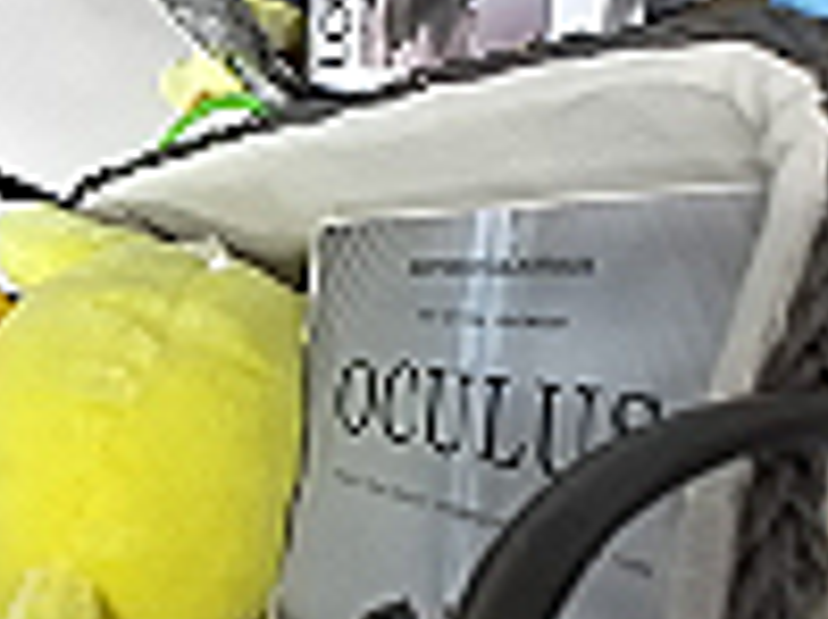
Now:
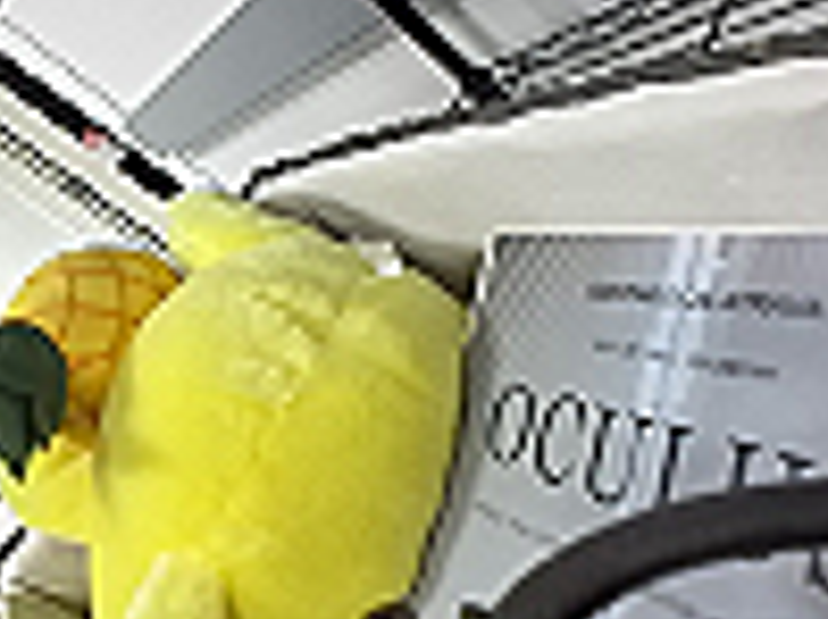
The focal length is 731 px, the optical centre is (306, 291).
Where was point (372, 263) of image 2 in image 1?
[202, 259]
